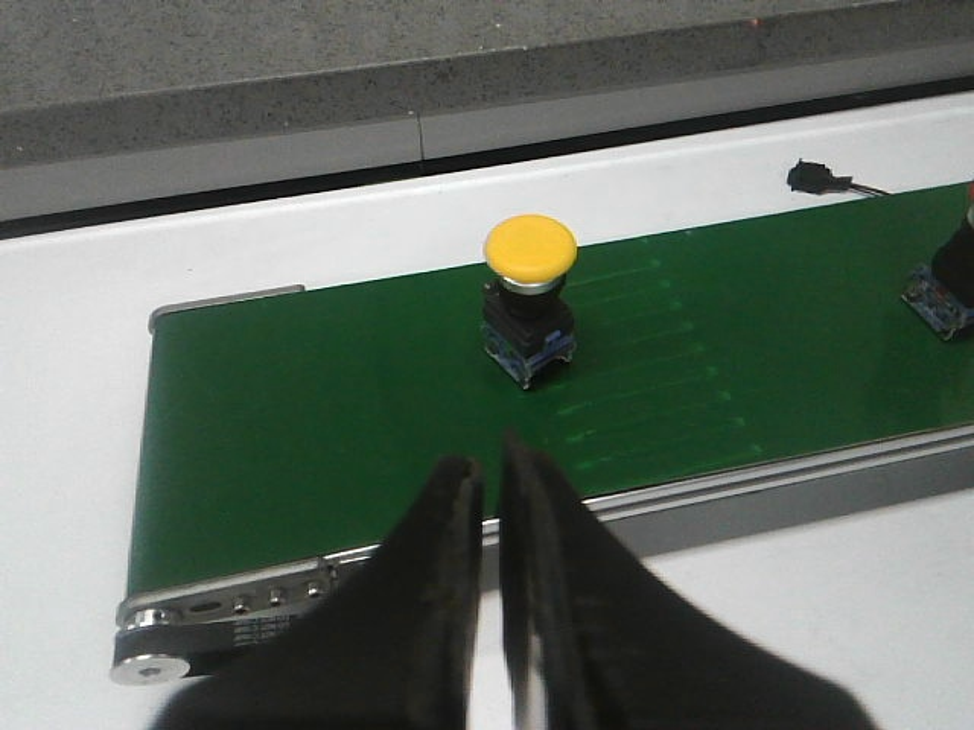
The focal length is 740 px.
Operator: Before I pick it up, is the yellow button wider than 2 cm? Return a boolean.
Robot: true
Operator: Say the depth of the green conveyor belt. Reply in plain English.
Robot: In camera coordinates, the green conveyor belt has a depth of 36.5 cm.
